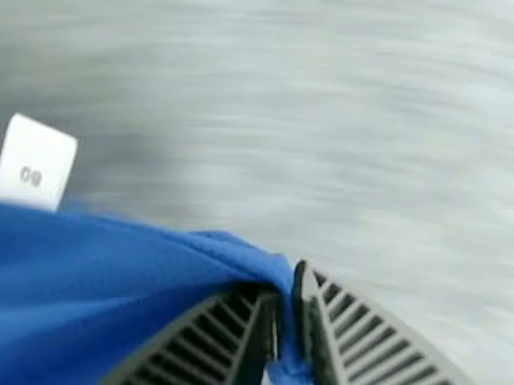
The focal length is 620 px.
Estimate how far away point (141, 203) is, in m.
0.15
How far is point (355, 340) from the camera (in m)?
0.10
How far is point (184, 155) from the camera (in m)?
0.15
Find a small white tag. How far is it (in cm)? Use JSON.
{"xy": [33, 163], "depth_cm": 14.6}
